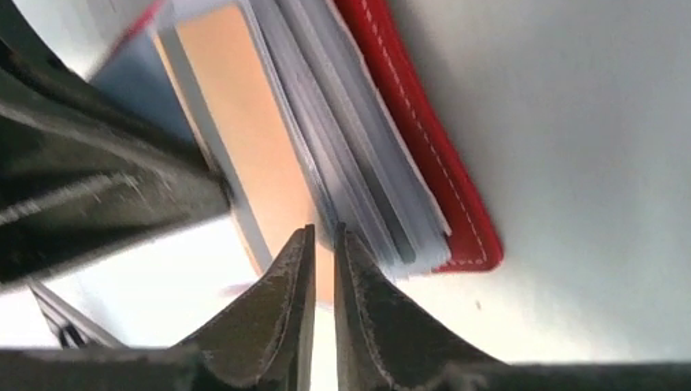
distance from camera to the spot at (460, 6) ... 11.8 centimetres.
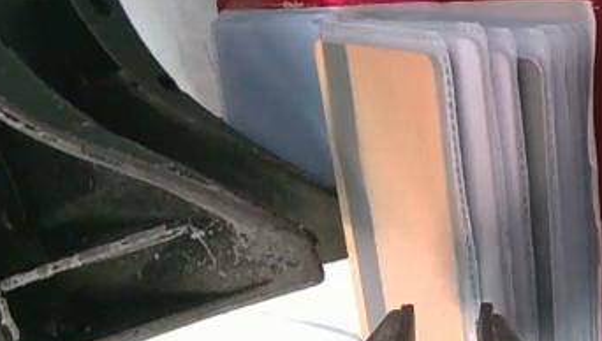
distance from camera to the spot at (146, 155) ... 19.3 centimetres.
